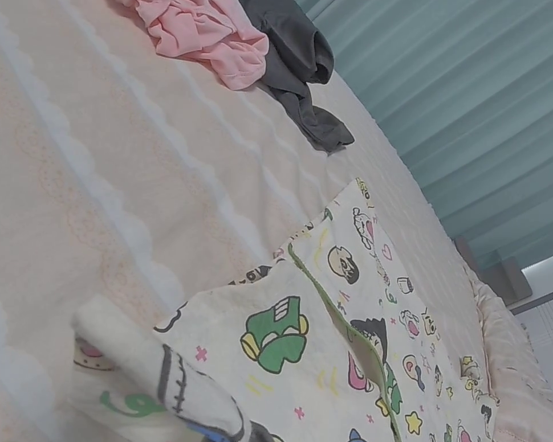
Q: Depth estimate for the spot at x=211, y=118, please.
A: 10 inches
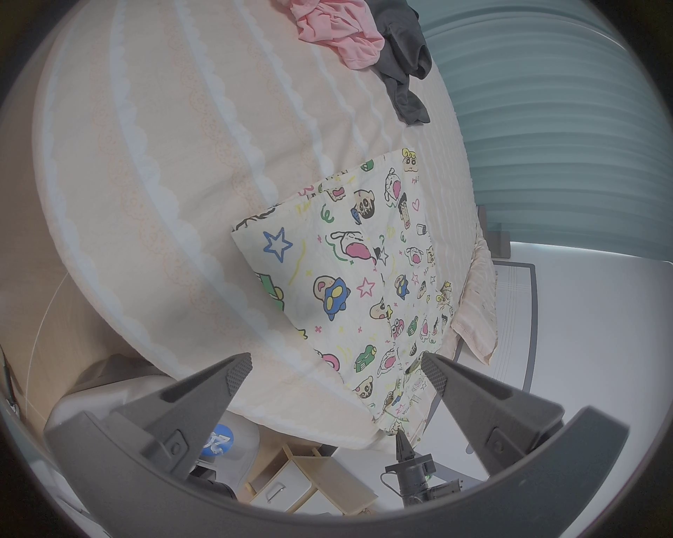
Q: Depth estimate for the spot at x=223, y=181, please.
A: 5 inches
